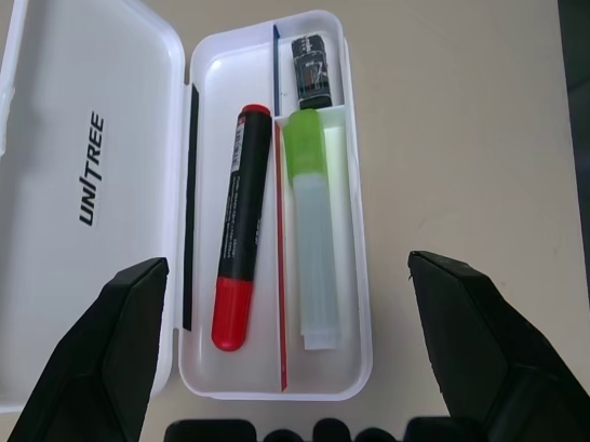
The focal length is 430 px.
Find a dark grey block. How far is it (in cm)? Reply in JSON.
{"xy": [311, 68], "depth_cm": 22.6}
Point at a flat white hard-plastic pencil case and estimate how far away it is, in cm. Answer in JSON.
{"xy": [75, 211], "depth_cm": 17.9}
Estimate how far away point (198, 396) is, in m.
0.20
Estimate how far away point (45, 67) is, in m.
0.18
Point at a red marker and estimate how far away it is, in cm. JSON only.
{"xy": [239, 226], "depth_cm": 20.7}
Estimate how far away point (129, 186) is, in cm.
20.5
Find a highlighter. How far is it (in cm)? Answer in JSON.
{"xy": [313, 231], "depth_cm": 20.2}
